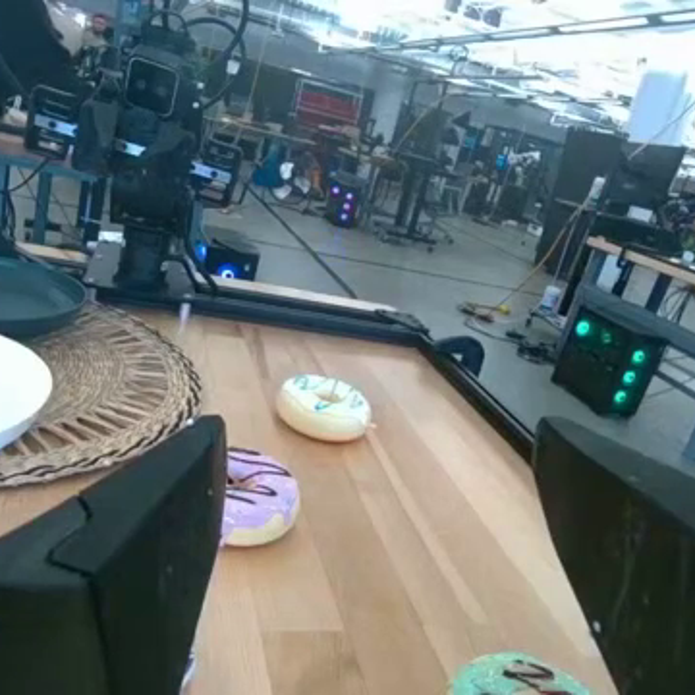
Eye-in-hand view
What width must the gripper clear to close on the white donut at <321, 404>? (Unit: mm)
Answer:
about 82 mm
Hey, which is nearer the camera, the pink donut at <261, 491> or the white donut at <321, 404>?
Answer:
the pink donut
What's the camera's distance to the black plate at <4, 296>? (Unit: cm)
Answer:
about 63.0 cm
